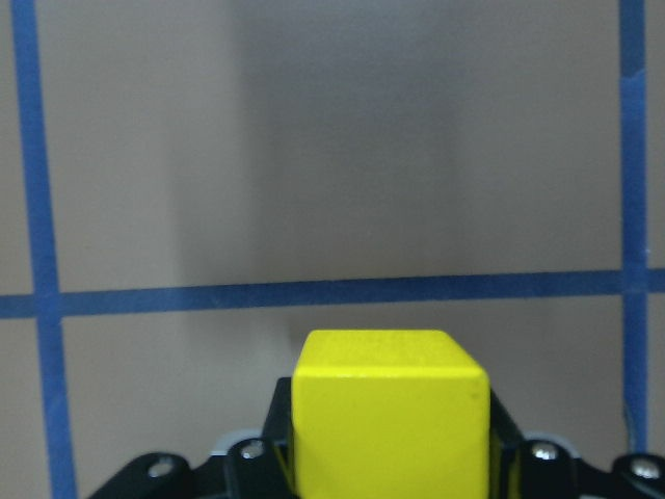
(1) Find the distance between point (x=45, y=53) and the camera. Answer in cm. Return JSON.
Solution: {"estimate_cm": 19.8}
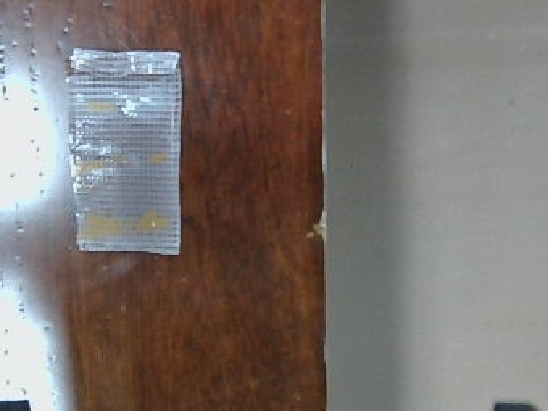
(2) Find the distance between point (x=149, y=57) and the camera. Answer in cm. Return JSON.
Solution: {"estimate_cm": 20.8}
